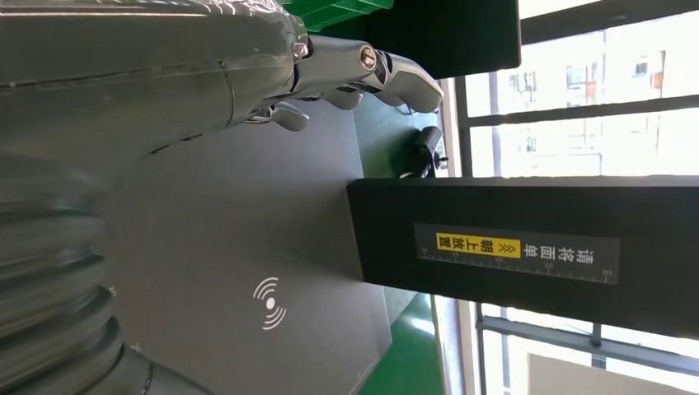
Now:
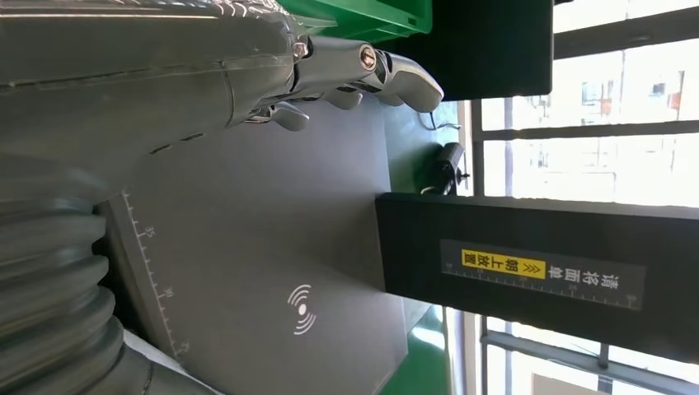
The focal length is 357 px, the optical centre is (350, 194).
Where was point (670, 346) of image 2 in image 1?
[648, 319]
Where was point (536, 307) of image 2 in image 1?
[514, 288]
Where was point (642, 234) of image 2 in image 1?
[616, 207]
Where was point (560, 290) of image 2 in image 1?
[536, 269]
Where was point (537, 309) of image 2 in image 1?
[516, 289]
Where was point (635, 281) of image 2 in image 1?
[610, 255]
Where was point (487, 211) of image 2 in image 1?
[462, 191]
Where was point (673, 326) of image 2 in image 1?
[650, 298]
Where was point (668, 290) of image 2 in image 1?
[643, 263]
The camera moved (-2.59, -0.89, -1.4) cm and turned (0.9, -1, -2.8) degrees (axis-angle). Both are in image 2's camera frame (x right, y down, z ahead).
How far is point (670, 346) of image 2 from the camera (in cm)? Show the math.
In image 1: (648, 319)
Lens distortion: small
With the camera's turn undone = (648, 319) rotated by (-0.9, 1, 2.8) degrees = (654, 342)
Parallax in x = 654 - 670 = -16 px
Pixels from centre = 654 - 350 = 304 px
Depth = (focal length × move right - pixels from centre × move ahead) / parallax = (357 × (-2.59) - 304 × (-1.4)) / (-16) = (-924.63 - (-425.6)) / (-16) = -499.03 / (-16) = 31.2 cm
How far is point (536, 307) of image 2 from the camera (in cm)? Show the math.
In image 1: (514, 288)
Lens distortion: small
With the camera's turn undone = (514, 288) rotated by (-0.9, 1, 2.8) degrees = (517, 303)
Parallax in x = 517 - 536 = -19 px
Pixels from centre = 517 - 350 = 167 px
Depth = (focal length × move right - pixels from centre × move ahead) / parallax = (357 × (-2.59) - 167 × (-1.4)) / (-19) = (-924.63 - (-233.8)) / (-19) = -690.83 / (-19) = 36.4 cm
